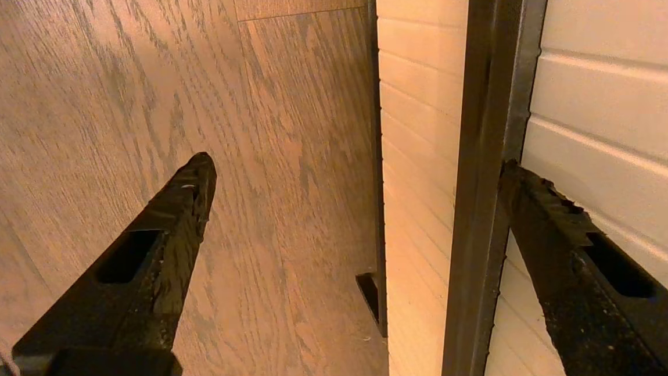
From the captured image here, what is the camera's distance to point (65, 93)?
333mm

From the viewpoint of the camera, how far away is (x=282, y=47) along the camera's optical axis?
0.370 metres

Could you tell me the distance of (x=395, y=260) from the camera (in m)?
0.340

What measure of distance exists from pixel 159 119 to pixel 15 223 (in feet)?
0.596

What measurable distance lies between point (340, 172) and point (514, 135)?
1.024 ft

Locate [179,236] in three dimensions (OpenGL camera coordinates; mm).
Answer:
(-39, -12, -92)

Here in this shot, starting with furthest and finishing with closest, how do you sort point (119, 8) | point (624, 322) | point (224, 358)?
point (224, 358) > point (119, 8) > point (624, 322)

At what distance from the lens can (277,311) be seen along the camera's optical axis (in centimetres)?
50.5

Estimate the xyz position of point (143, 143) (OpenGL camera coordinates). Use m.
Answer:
(-0.191, 0.045, -0.370)

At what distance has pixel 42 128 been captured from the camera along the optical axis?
339 millimetres

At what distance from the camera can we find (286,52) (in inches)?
14.66

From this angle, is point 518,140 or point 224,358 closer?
point 518,140

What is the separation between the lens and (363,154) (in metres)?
0.440

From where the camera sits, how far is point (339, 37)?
0.380 meters

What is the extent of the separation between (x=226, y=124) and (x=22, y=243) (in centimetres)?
24.7

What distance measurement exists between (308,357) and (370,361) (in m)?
0.106

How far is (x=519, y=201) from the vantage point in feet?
0.398

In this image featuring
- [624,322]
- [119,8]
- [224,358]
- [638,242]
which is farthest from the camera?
[224,358]

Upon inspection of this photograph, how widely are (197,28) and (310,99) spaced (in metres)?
0.127

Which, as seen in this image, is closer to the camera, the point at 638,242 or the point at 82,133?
the point at 638,242

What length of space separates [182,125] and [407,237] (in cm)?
24.5

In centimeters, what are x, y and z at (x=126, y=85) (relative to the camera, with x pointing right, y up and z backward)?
(-19.4, 9.6, -34.5)

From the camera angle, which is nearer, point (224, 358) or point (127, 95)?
point (127, 95)
